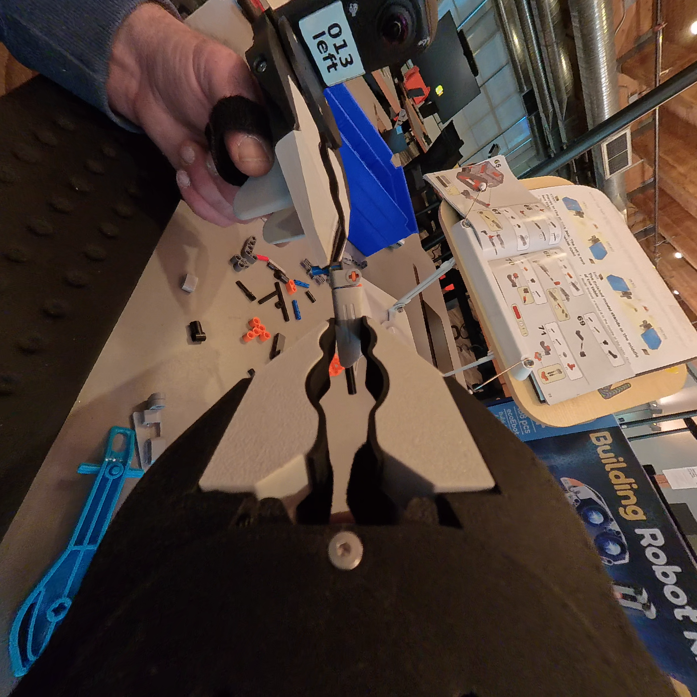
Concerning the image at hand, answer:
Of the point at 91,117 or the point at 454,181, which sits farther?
the point at 454,181

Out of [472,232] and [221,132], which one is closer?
[221,132]

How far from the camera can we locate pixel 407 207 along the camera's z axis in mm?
533

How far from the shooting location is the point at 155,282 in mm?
220

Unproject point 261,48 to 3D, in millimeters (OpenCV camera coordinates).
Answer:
(-42, -146, 143)

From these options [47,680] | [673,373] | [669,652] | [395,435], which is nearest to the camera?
[47,680]

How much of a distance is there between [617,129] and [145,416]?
1.353 meters

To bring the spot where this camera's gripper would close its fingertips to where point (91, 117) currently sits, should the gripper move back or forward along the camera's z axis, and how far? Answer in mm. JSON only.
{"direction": "forward", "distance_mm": 57}

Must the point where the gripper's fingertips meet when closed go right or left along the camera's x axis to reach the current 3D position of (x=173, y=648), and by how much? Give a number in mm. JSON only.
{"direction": "left", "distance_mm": 24}

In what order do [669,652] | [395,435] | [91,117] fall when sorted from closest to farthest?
[395,435], [91,117], [669,652]

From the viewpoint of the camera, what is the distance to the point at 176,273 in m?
0.236

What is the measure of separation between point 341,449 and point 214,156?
0.263 metres

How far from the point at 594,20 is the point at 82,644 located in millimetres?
5799

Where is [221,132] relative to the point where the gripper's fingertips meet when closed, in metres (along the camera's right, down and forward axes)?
(-0.068, -0.099, 0.002)

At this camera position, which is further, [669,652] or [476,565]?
[669,652]

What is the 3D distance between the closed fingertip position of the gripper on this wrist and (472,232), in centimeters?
29.7

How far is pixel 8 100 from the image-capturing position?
6.83 inches

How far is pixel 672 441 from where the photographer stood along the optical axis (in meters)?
4.545

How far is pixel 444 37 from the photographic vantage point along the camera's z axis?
168.52 inches

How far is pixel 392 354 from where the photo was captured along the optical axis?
0.105m

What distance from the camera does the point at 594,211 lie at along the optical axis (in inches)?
16.85

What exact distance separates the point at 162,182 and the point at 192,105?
0.271 feet

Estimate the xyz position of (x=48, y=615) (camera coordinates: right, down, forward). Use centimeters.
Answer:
(-12.4, 11.0, 12.0)

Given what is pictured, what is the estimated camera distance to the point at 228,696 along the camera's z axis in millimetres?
38

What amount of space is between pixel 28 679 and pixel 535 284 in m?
0.445

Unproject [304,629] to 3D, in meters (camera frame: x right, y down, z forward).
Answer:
(-0.006, 0.040, 0.041)

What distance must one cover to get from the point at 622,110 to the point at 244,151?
125.9 cm
